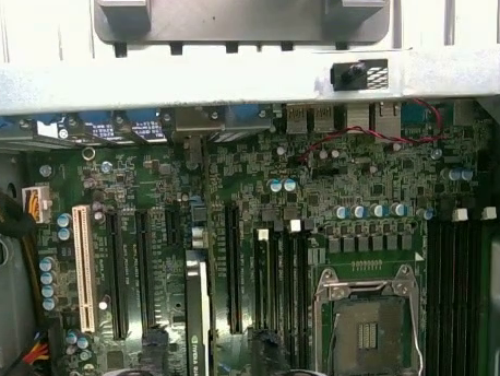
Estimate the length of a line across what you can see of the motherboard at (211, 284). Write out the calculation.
True span: about 27.5 cm
Edges: (42, 289), (430, 279)
Apparent span = sqrt((430 - 42)^2 + (289 - 279)^2) = 388 px
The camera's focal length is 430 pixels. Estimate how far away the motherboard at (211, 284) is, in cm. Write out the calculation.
Distance from the camera = focal length * true span / apparent span = 430 * 27.5 / 388 = 30.5 cm
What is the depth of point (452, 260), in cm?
30.3
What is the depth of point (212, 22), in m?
0.299
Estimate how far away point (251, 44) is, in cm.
30.5
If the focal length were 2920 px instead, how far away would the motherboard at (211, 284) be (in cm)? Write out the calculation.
Distance from the camera = focal length * true span / apparent span = 2920 * 27.5 / 388 = 207.0 cm
